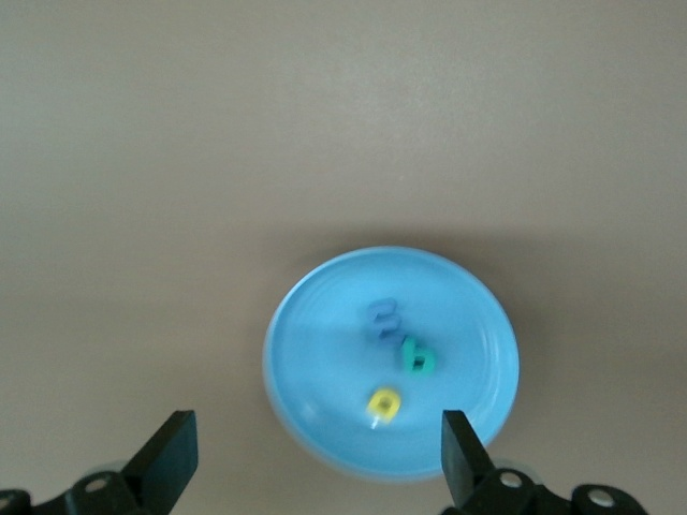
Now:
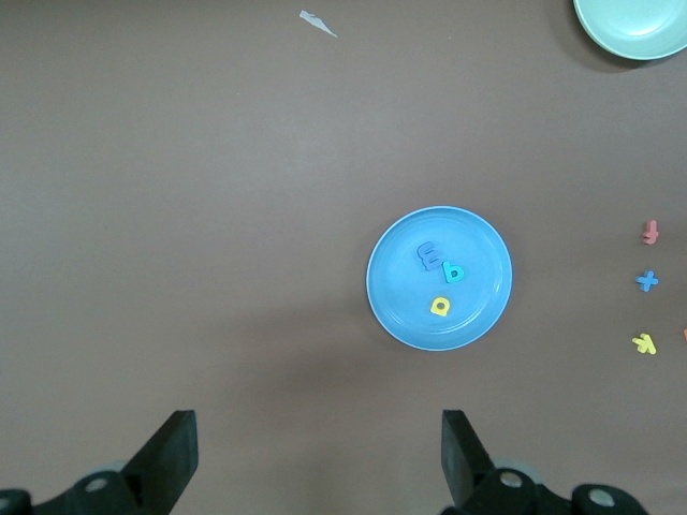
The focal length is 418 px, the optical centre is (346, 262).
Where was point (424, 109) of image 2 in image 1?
[437, 68]
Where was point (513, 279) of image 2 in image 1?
[518, 395]
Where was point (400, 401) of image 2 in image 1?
[295, 512]
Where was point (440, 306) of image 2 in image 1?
[385, 403]
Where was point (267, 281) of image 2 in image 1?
[130, 292]
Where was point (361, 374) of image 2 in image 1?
[244, 460]
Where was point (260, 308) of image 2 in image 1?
[115, 327]
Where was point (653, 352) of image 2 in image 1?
out of view
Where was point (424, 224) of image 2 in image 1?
[388, 271]
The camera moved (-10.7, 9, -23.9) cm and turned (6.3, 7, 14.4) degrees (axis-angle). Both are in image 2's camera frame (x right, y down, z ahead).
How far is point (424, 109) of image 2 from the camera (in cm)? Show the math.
Match in image 1: (437, 68)
Lens distortion: small
Corrected for the turn = (437, 68) rotated by (-6.3, -7, -14.4) degrees = (340, 114)
Disparity in x = 340 − 424 = -84 px
Pixels from centre = 340 − 346 = -6 px
Depth = (focal length × move right − pixels from centre × move ahead) / disparity = (418 × (-10.7) − (-6) × (-23.9)) / (-84) = (-4472.6 − 143.4) / (-84) = -4616 / (-84) = 55.0 cm
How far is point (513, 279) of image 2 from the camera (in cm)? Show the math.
Match in image 1: (518, 395)
Lens distortion: small
Corrected for the turn = (518, 395) rotated by (-6.3, -7, -14.4) degrees = (499, 399)
Disparity in y = 399 − 279 = 120 px
Pixels from centre = 399 − 262 = 137 px
Depth = (focal length × move down − pixels from centre × move ahead) / disparity = (418 × 9 − 137 × (-23.9)) / 120 = (3762 − (-3274.3)) / 120 = 7036.3 / 120 = 58.6 cm
